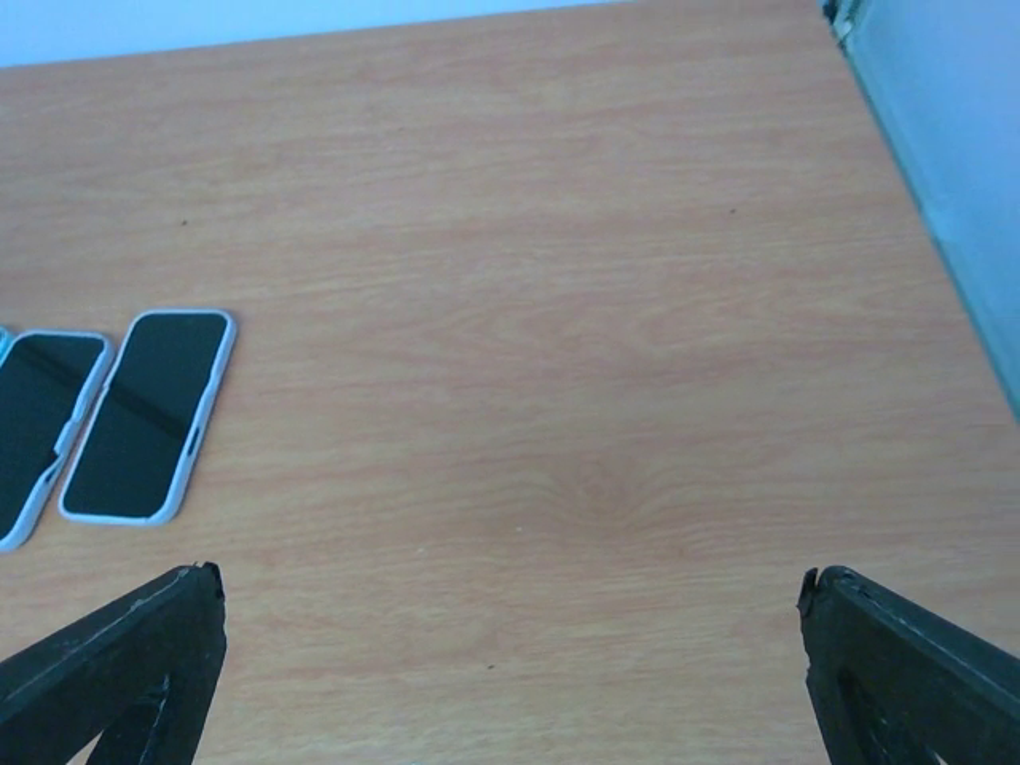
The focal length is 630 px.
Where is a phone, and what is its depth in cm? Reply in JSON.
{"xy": [136, 455], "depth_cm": 39.0}
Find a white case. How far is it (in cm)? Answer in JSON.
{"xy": [176, 494], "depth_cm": 37.7}
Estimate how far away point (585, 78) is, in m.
0.541
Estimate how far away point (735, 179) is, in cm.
47.3
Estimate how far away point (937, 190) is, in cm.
46.5
